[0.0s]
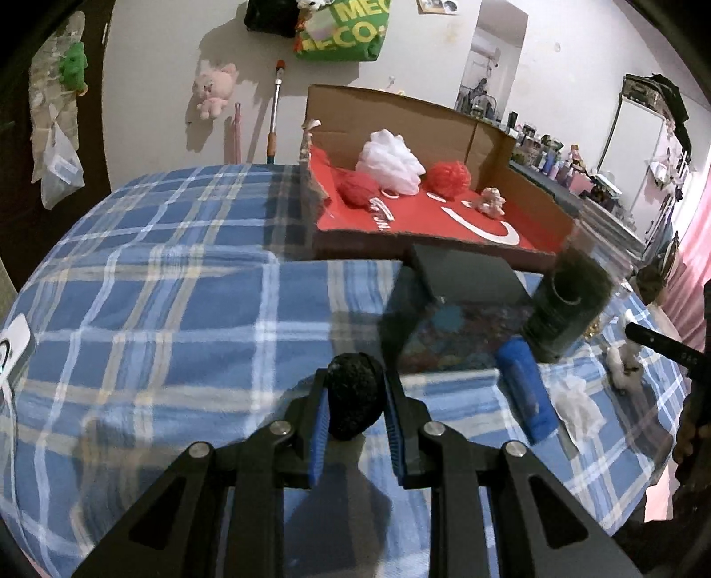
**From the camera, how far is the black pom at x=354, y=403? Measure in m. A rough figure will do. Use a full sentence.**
The estimated depth of the black pom at x=354, y=403 from the camera is 0.10 metres.

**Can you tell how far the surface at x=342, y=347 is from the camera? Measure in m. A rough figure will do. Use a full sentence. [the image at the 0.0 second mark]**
The surface at x=342, y=347 is at a depth of 0.16 metres.

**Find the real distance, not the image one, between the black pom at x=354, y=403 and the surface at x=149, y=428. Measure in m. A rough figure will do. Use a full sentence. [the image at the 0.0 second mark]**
Measured point to point, the black pom at x=354, y=403 and the surface at x=149, y=428 are 0.11 metres apart.

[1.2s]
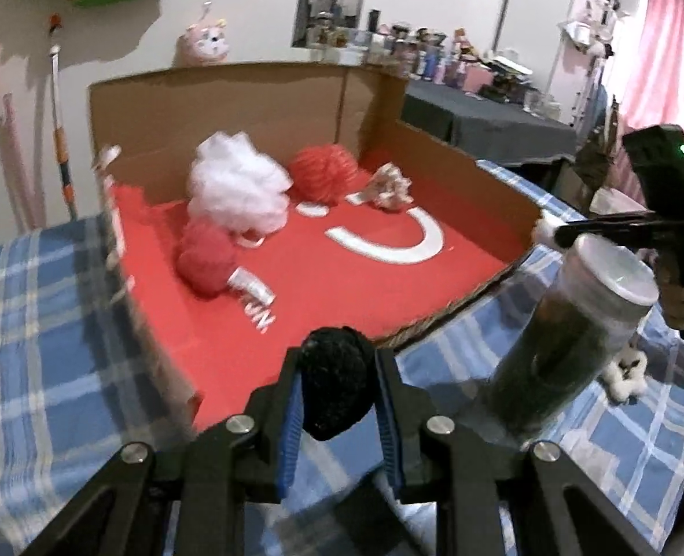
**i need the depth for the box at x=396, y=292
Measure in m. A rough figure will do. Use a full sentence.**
From the lens, the box at x=396, y=292 is about 0.29 metres away.

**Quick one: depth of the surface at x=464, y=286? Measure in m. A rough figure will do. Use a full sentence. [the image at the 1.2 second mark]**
Along the camera's viewing axis, the surface at x=464, y=286 is 0.31 metres out.

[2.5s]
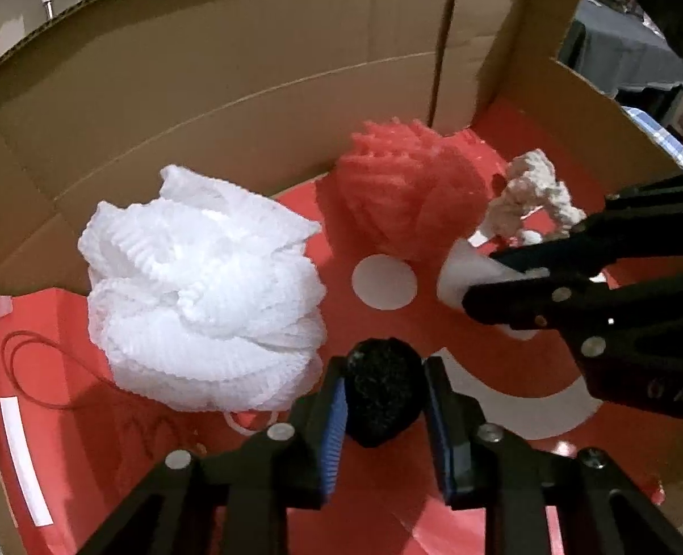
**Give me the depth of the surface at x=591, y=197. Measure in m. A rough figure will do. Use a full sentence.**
The surface at x=591, y=197 sits 0.18 metres from the camera.

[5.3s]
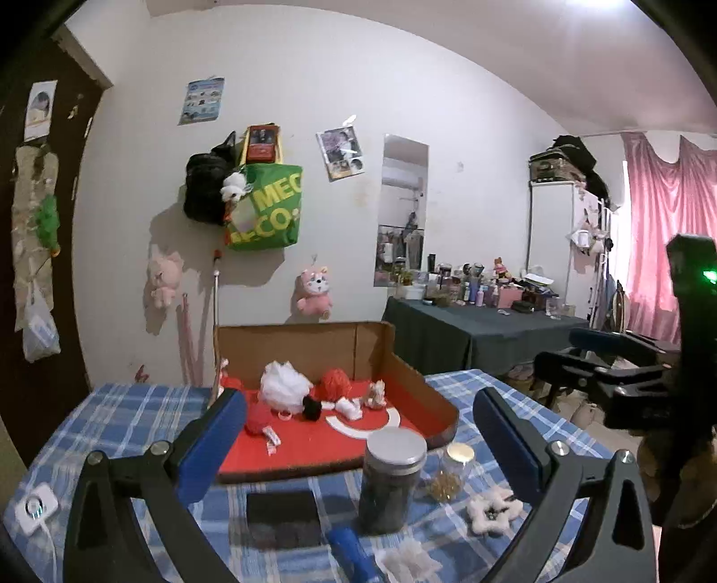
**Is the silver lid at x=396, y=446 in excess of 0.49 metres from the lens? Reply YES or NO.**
NO

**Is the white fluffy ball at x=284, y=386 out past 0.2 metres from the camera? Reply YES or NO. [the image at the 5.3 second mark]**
YES

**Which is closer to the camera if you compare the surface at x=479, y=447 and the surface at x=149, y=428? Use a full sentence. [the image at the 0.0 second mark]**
Between the surface at x=479, y=447 and the surface at x=149, y=428, the one closer to the camera is the surface at x=479, y=447.

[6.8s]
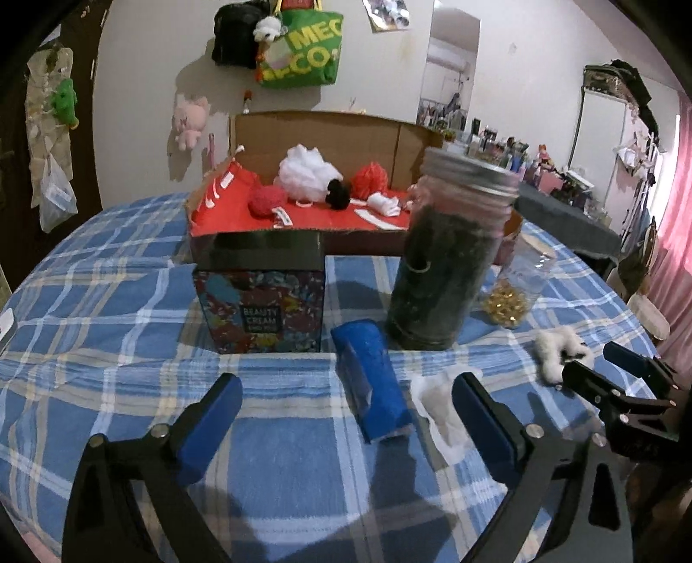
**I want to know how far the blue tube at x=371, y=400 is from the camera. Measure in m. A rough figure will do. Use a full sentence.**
The range from the camera to the blue tube at x=371, y=400 is 0.13 metres.

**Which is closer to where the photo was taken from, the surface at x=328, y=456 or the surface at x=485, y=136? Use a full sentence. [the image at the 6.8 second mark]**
When the surface at x=328, y=456 and the surface at x=485, y=136 are compared by distance to the camera, the closer is the surface at x=328, y=456.

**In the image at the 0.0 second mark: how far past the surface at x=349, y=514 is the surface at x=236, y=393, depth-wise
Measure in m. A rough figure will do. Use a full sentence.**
The distance from the camera to the surface at x=236, y=393 exceeds that to the surface at x=349, y=514 by 0.03 metres.

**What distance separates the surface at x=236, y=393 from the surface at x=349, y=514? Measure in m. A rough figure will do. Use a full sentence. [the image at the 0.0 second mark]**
As the crow flies, the surface at x=236, y=393 to the surface at x=349, y=514 is 0.08 metres.

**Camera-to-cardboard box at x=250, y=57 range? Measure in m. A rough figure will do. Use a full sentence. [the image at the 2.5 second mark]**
Measured from the camera, the cardboard box at x=250, y=57 is 0.12 metres away.

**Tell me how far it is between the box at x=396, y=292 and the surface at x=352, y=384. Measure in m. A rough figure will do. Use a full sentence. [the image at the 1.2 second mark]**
As the crow flies, the box at x=396, y=292 to the surface at x=352, y=384 is 0.18 metres.

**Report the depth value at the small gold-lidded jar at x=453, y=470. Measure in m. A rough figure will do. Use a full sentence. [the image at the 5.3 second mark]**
From where the picture was taken, the small gold-lidded jar at x=453, y=470 is about 0.27 metres away.

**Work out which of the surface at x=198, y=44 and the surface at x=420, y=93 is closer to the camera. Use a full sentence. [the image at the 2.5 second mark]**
Of the surface at x=198, y=44 and the surface at x=420, y=93, the lower depth value goes to the surface at x=198, y=44.

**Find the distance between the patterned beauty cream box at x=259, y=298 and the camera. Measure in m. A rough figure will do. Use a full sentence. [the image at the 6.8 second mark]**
Measured from the camera, the patterned beauty cream box at x=259, y=298 is 0.13 metres away.

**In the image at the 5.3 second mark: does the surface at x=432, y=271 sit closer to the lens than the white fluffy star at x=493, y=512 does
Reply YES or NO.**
NO

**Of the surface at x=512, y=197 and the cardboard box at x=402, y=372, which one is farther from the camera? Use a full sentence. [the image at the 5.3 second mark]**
Between the cardboard box at x=402, y=372 and the surface at x=512, y=197, the object deeper in the scene is the surface at x=512, y=197.

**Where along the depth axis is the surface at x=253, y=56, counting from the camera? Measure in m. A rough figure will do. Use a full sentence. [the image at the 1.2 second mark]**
The camera sees the surface at x=253, y=56 at a depth of 1.03 metres.

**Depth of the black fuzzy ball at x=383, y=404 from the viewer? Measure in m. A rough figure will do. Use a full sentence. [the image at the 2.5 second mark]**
The camera is separated from the black fuzzy ball at x=383, y=404 by 0.10 metres.

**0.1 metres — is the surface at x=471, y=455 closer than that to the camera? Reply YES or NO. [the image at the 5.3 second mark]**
NO

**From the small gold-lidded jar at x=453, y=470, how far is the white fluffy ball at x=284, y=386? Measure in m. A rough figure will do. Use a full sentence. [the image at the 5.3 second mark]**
The small gold-lidded jar at x=453, y=470 and the white fluffy ball at x=284, y=386 sit about 0.31 metres from each other.

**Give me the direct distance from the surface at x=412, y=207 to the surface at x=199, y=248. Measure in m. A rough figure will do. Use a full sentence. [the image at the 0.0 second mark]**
Measured in 3D, the distance from the surface at x=412, y=207 to the surface at x=199, y=248 is 0.25 metres.

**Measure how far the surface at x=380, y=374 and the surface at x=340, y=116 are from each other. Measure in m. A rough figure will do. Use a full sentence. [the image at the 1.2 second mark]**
The real-world distance between the surface at x=380, y=374 and the surface at x=340, y=116 is approximately 0.37 metres.

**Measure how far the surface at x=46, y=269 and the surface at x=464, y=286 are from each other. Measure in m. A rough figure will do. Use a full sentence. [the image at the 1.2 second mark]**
The segment joining the surface at x=46, y=269 and the surface at x=464, y=286 has a length of 0.38 metres.

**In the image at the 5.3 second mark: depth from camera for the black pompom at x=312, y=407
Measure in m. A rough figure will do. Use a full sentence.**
Seen from the camera, the black pompom at x=312, y=407 lies at a depth of 0.43 metres.

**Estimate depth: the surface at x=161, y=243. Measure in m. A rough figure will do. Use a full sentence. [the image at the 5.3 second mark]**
The distance from the camera to the surface at x=161, y=243 is 1.06 metres.

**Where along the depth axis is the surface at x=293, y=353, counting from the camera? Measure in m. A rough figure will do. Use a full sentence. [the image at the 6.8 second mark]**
The camera sees the surface at x=293, y=353 at a depth of 0.16 metres.

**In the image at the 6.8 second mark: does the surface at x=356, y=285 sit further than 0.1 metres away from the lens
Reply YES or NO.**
YES

